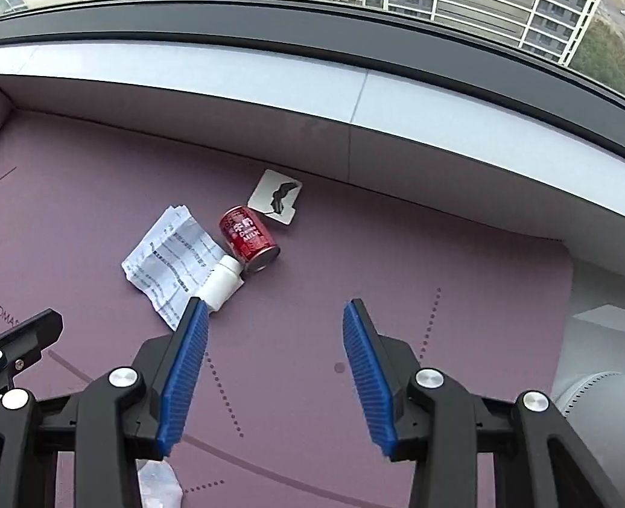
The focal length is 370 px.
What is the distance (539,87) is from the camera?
0.449 meters

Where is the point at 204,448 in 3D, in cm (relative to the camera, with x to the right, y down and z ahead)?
(-15.7, 30.6, 50.3)

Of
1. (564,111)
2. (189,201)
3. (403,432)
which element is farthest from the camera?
(189,201)

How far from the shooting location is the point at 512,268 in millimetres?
559

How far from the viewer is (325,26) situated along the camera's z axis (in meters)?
0.498

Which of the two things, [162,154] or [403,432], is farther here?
[162,154]

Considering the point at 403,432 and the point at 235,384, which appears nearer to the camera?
the point at 403,432

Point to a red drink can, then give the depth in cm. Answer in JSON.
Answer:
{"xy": [250, 239], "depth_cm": 53.3}

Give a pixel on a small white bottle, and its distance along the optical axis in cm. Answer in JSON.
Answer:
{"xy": [221, 282], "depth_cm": 53.3}

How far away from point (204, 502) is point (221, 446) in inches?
4.22

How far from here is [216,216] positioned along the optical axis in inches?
24.17

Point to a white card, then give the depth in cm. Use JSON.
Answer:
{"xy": [276, 196], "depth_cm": 59.6}

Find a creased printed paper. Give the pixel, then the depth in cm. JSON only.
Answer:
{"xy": [170, 263], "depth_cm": 56.8}

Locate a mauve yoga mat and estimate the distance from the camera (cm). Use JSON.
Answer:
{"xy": [426, 262], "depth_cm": 57.5}

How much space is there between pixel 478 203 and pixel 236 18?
49.3 cm

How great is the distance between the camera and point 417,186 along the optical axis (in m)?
0.553

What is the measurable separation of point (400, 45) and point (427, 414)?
1.758 feet

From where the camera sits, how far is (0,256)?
61.4 centimetres

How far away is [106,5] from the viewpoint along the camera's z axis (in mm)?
586

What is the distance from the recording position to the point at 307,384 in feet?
1.736

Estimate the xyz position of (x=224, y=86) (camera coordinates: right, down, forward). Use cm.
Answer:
(-12.8, -24.8, 50.1)

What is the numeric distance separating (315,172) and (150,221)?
0.305 metres
